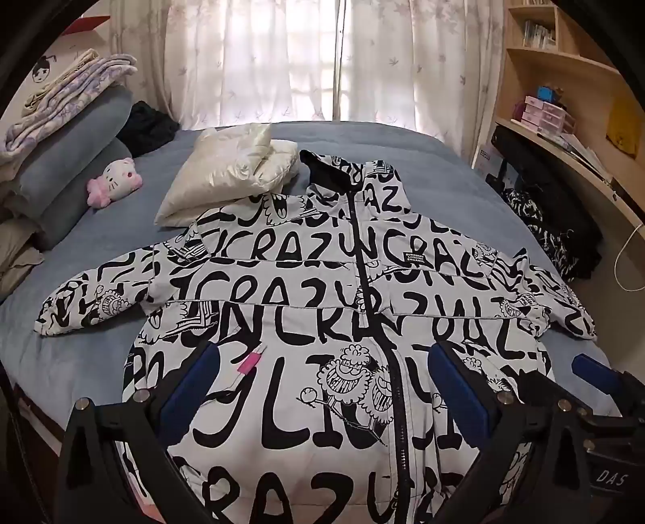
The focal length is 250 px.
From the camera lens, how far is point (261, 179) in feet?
1.507

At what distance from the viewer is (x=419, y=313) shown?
13.60 inches

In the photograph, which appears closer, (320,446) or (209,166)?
(320,446)

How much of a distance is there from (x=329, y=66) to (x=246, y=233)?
116.2 cm

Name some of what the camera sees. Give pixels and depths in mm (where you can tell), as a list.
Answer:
- plush cat toy (115, 181)
- folded blanket (69, 89)
- cream padded garment (230, 173): 436 mm
- curtain (282, 61): 959 mm
- jacket (306, 290): 378 mm
- bed (101, 242)

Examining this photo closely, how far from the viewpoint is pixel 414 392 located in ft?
0.751

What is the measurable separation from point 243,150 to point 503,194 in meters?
1.182

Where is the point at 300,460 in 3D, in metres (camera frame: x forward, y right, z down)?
(0.181, -0.019, 0.177)

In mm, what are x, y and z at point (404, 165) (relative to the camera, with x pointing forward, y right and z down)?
(766, 287, -366)

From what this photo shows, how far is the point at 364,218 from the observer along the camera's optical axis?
1.736ft

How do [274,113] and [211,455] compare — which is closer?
[211,455]

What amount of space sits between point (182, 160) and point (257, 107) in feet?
2.100

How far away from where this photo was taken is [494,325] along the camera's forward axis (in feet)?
1.046

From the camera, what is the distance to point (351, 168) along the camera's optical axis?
647 mm

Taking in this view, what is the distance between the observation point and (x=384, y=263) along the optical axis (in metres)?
0.423

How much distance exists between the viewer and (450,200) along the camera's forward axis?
2.036ft

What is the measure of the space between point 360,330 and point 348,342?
41 mm

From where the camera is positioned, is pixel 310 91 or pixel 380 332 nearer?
pixel 380 332
